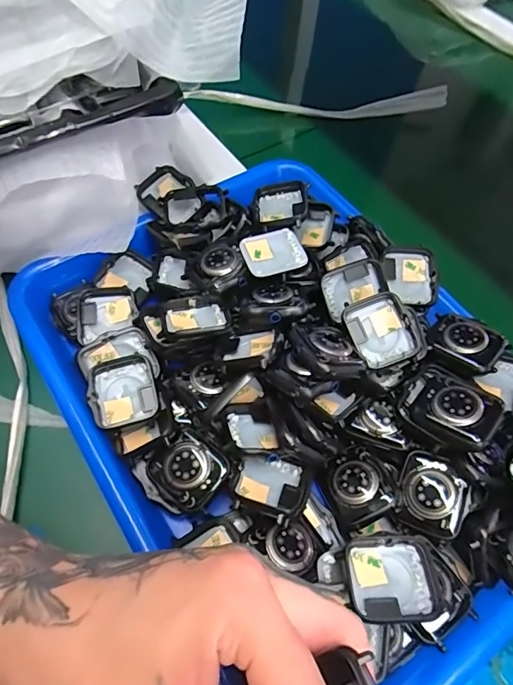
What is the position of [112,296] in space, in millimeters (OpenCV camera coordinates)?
(-97, -31, 313)

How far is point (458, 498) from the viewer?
24.5cm

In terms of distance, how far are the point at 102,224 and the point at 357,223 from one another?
0.601 ft

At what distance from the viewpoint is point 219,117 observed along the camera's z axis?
0.453 m

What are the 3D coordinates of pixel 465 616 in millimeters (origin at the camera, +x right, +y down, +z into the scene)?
(101, 133, 225)

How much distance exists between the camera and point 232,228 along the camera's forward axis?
1.059 ft

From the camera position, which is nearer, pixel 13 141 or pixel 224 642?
pixel 224 642

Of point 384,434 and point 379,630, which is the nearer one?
point 379,630

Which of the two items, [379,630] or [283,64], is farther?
[283,64]

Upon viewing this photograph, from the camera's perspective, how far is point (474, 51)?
0.660 m

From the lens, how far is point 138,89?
10.67 inches

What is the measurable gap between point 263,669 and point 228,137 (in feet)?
1.503

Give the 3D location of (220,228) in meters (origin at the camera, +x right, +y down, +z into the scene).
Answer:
(-0.025, -0.079, 0.322)

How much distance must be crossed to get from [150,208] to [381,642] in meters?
0.300

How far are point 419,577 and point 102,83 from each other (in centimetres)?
31.5

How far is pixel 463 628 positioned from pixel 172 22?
0.340 m

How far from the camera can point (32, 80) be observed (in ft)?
0.790

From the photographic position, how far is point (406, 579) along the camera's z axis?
8.97 inches

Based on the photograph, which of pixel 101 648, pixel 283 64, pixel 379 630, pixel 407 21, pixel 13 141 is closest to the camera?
pixel 101 648

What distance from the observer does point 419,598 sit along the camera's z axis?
221mm

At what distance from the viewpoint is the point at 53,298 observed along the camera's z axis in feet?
1.055

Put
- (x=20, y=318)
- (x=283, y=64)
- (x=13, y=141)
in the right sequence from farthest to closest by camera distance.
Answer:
(x=283, y=64), (x=20, y=318), (x=13, y=141)

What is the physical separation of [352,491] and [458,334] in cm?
11.6
